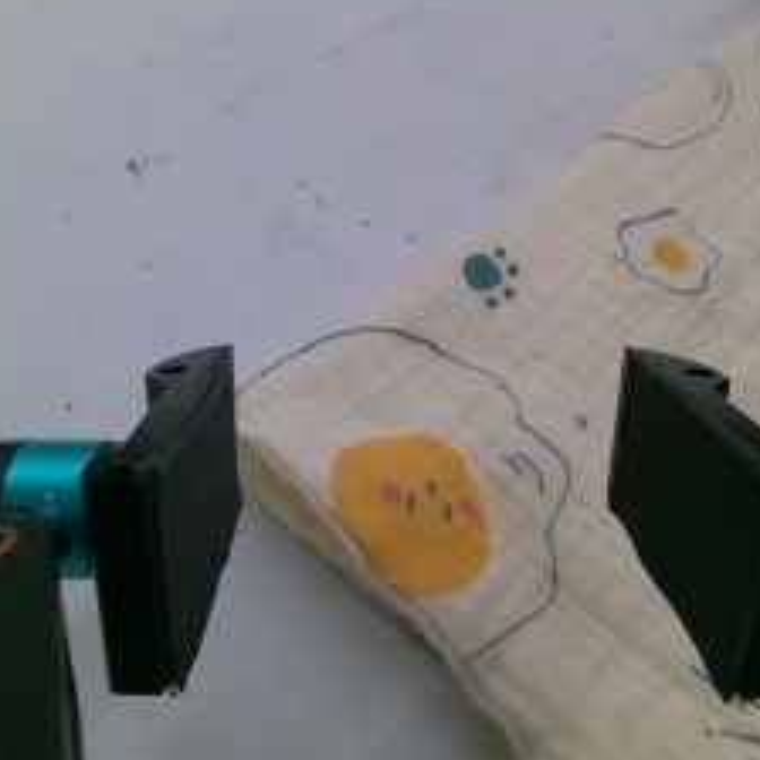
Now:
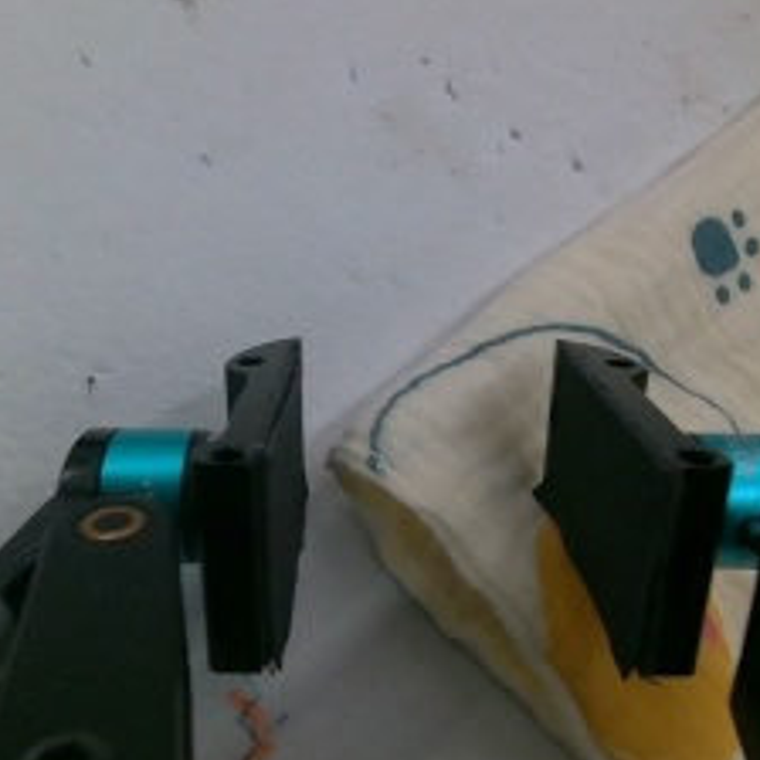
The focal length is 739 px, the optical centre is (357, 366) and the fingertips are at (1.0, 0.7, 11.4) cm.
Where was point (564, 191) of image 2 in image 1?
[401, 257]
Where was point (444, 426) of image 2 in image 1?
[279, 392]
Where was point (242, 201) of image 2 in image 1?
[170, 289]
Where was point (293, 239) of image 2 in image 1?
[204, 308]
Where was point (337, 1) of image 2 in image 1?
[240, 155]
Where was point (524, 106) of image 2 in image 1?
[373, 205]
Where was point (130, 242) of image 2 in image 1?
[96, 322]
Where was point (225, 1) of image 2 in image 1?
[163, 166]
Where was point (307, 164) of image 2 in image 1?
[215, 261]
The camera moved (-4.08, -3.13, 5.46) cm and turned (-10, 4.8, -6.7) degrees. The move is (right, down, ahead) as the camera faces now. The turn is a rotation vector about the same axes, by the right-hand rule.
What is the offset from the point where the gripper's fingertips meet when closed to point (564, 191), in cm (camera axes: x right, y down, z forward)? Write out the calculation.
In image 1: (401, 257)
Lens distortion: small
With the camera's turn undone = (401, 257) rotated by (10, -4.8, 6.7) degrees = (360, 123)
Parallax in x = 360 - 564 = -204 px
Pixels from centre = 360 - 357 = 3 px
Depth = (focal length * move right - pixels from centre * move ahead) / parallax = (739 * (-4.08) - 3 * 5.46) / (-204) = (-3015.12 - 16.38) / (-204) = -3031.5 / (-204) = 14.9 cm
Right of the camera = (x - centre x) * depth / focal length = (564 - 357) * 14.9 / 739 = 4.2 cm
Down from the camera = (y - centre y) * depth / focal length = (191 - 366) * 14.9 / 739 = -3.5 cm
Offset = (right, down, depth) - fingertips = (4.2, -3.5, 14.9) - (1.0, 0.7, 11.4) = (3.2, -4.2, 3.5) cm
Would closing now pinch that exact spot? no
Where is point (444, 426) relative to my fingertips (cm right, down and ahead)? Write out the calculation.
In image 1: (279, 392)
Lens distortion: small
With the camera's turn undone = (279, 392) rotated by (10, -4.8, 6.7) degrees = (220, 249)
Parallax in x = 220 - 444 = -224 px
Pixels from centre = 220 - 357 = -137 px
Depth = (focal length * move right - pixels from centre * move ahead) / parallax = (739 * (-4.08) - (-137) * 5.46) / (-224) = (-3015.12 - (-748.02)) / (-224) = -2267.1 / (-224) = 10.1 cm
Right of the camera = (x - centre x) * depth / focal length = (444 - 357) * 10.1 / 739 = 1.2 cm
Down from the camera = (y - centre y) * depth / focal length = (426 - 366) * 10.1 / 739 = 0.8 cm
Offset = (right, down, depth) - fingertips = (1.2, 0.8, 10.1) - (1.0, 0.7, 11.4) = (0.2, 0.1, -1.3) cm
Would closing now pinch that exact spot? yes
